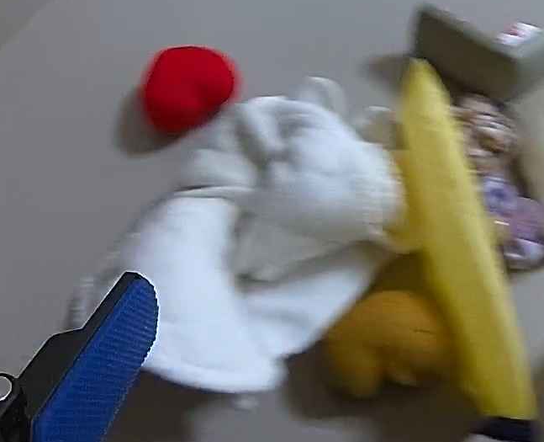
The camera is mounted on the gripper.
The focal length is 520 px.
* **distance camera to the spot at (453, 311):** 16.3 centimetres
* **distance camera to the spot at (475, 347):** 15.5 centimetres
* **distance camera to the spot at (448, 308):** 16.6 centimetres
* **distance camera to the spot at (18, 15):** 30.0 centimetres
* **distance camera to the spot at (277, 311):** 17.6 centimetres
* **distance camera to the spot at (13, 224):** 23.7 centimetres
